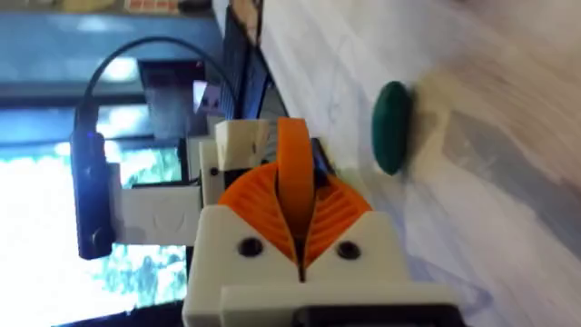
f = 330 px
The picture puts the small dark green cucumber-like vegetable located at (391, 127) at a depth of 30.8 cm.
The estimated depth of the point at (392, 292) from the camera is 11.0 cm.
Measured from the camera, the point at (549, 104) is 19.4 cm away.
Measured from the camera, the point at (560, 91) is 18.8 cm away.
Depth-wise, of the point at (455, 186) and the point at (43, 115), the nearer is the point at (455, 186).
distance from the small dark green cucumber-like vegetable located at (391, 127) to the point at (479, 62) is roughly 9.2 cm
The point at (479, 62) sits 23.7 cm from the camera.
